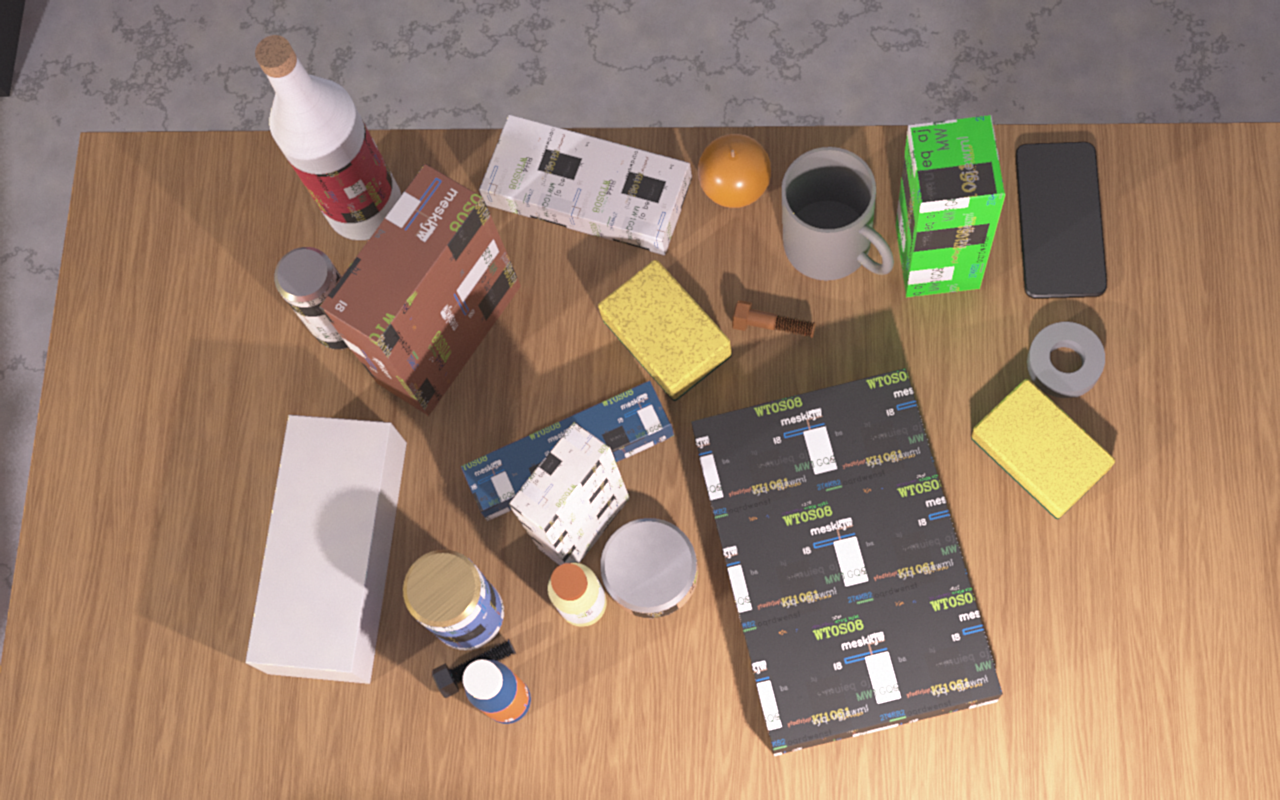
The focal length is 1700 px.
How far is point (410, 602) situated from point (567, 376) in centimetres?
28.8

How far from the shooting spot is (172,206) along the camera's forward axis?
1.684 meters

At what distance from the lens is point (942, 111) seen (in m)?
2.641

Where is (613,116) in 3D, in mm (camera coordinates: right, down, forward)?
(-42, -449, 2691)

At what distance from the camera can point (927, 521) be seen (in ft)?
4.817

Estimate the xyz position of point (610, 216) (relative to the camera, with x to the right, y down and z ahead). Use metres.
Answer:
(-0.028, -0.173, 1.597)

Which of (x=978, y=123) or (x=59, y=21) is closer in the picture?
(x=978, y=123)

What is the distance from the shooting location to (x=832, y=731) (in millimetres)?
1421

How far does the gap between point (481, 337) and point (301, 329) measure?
0.178 meters

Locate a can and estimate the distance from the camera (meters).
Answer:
[649, 568], 1.493 meters

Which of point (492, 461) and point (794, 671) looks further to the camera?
point (492, 461)

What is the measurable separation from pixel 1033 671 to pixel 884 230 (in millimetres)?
433

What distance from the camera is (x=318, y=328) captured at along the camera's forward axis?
5.123 feet

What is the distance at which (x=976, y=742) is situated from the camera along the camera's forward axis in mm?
1456

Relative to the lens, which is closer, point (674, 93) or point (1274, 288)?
point (1274, 288)

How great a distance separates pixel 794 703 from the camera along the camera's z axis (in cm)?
143.1

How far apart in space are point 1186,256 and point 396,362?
731 mm

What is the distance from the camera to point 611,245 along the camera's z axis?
162.8 centimetres
